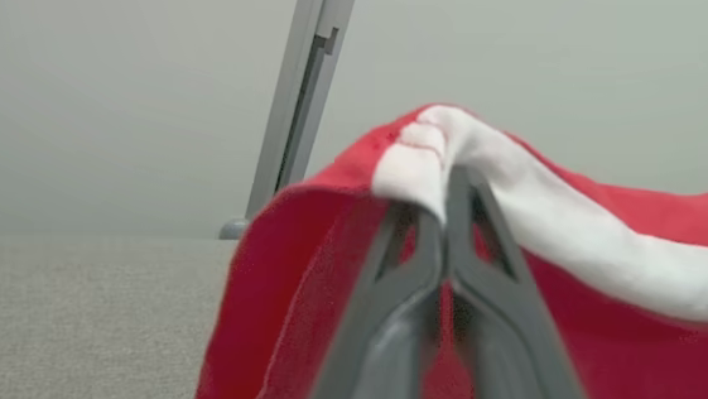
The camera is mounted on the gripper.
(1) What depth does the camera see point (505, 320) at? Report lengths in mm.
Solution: 74 mm
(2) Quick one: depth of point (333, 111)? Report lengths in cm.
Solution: 81.9 cm
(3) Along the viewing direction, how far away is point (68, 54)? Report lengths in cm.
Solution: 67.5 cm
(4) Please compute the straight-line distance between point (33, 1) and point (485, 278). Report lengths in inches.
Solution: 26.8 in
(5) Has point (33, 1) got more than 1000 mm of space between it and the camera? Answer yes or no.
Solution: no
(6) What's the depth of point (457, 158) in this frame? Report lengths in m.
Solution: 0.110 m
